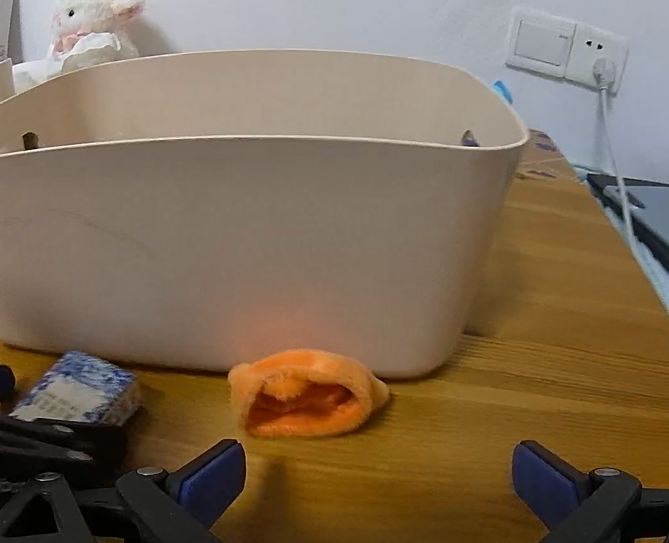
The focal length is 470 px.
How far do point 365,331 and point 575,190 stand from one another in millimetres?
363

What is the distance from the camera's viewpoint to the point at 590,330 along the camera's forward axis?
0.26 m

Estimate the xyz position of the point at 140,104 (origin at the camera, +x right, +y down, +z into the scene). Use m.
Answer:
(-0.150, -0.132, 0.329)

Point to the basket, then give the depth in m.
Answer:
[210, 254], 0.165 m

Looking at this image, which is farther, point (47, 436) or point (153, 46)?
point (153, 46)

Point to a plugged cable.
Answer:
(603, 78)

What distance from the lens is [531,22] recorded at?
1.784 feet

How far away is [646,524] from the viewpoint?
7.0cm

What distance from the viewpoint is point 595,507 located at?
68mm

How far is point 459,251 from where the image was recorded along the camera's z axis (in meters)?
0.17

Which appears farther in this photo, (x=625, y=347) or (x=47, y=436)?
(x=625, y=347)

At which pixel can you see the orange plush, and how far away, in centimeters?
[308, 402], 18.9 centimeters

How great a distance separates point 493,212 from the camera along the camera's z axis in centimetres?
16.4

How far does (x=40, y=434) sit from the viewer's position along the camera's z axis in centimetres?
12.6

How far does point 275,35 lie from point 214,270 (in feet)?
1.83

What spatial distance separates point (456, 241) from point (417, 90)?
0.19m

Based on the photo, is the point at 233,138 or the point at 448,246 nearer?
the point at 233,138

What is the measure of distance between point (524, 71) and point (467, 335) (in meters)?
0.51

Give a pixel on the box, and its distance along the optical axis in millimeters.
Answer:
(75, 395), 175 millimeters

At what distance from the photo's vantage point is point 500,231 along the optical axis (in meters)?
0.35

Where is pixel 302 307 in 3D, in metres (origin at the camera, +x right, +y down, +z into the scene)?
(-0.012, 0.014, 0.180)
